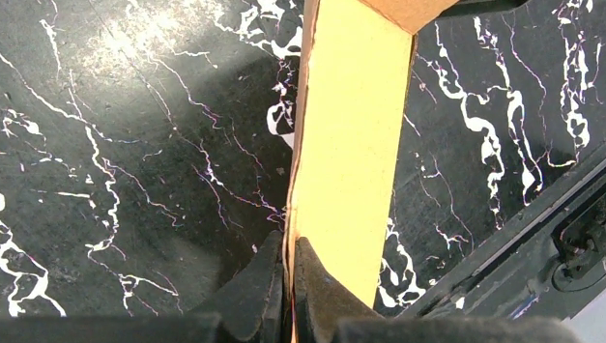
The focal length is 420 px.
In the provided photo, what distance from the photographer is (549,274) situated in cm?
43.6

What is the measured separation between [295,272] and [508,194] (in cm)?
34.9

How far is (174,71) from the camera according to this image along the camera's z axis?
26.3cm

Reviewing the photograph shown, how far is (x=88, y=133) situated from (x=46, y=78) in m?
0.037

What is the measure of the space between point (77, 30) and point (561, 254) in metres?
0.478

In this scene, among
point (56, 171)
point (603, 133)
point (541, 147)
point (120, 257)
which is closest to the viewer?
point (56, 171)

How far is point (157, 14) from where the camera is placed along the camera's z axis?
0.255 meters

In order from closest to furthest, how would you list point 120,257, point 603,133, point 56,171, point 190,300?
point 56,171
point 120,257
point 190,300
point 603,133

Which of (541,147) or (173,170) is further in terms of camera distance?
(541,147)

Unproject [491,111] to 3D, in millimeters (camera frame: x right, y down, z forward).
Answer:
(164, -52, 368)

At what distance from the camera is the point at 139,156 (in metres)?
0.263

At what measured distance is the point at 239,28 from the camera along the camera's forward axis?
27.5 cm

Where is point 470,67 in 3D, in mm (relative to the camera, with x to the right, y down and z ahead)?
(138, -86, 351)

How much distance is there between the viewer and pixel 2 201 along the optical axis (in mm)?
237

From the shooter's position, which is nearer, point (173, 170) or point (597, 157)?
point (173, 170)

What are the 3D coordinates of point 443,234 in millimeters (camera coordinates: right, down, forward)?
(124, 56, 370)

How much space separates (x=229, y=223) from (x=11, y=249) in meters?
0.133

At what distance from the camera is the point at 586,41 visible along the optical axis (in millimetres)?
398

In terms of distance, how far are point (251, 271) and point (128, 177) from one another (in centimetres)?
18.8

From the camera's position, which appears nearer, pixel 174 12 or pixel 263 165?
pixel 174 12

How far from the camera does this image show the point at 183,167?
0.900 feet

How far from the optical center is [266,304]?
82mm

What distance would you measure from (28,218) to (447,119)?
31.2 cm
